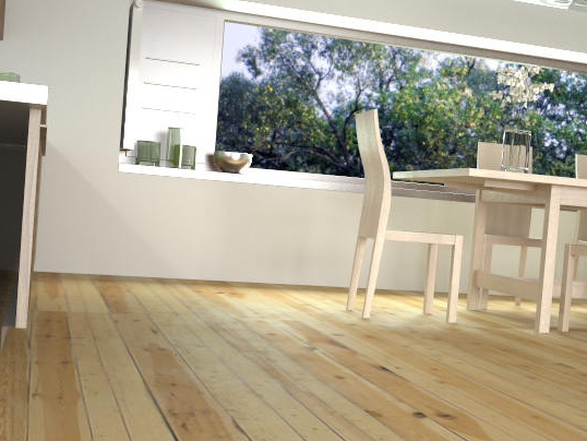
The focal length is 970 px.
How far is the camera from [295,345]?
362cm

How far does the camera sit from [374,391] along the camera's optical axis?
2800 millimetres

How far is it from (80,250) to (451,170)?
2.55 m

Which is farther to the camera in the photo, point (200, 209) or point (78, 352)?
point (200, 209)

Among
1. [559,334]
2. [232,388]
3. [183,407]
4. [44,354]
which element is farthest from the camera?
[559,334]

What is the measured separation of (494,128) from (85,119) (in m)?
2.98

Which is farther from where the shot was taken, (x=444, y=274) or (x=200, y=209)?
(x=444, y=274)

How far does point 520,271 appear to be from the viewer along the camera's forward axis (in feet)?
19.8

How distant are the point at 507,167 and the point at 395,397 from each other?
8.35 feet

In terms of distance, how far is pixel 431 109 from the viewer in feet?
23.1

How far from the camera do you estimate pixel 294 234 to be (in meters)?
6.39

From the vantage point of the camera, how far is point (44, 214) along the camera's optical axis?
6.01m

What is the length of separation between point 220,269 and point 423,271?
55.2 inches

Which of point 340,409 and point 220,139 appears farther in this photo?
point 220,139

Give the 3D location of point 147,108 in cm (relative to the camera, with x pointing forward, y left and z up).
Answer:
(649, 94, 73)

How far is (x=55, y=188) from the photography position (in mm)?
6022

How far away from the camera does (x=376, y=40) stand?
6893mm

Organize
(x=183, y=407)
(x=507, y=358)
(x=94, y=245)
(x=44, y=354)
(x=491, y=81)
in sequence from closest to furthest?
1. (x=183, y=407)
2. (x=44, y=354)
3. (x=507, y=358)
4. (x=94, y=245)
5. (x=491, y=81)

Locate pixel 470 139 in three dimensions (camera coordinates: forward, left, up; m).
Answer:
(7.13, -1.32, 0.61)

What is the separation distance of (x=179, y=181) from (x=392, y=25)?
179 cm

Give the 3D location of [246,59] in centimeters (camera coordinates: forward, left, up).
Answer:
(670, 32, 110)

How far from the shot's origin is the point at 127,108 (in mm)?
6128

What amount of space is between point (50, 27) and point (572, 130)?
3856mm
